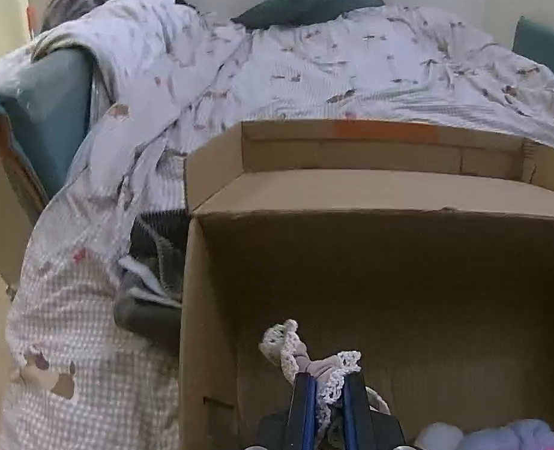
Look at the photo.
[request] I need to know which is nearer the camera, the spot at x=479, y=119 or the spot at x=349, y=174.
[reply] spot at x=349, y=174
[request] How much more distant from the viewpoint is the spot at x=484, y=154 than the spot at x=370, y=321? Measure in cm.
[reply] 8.3
[request] Distance of the spot at x=158, y=194 from the lens? Measure in cm.
[reply] 44.1
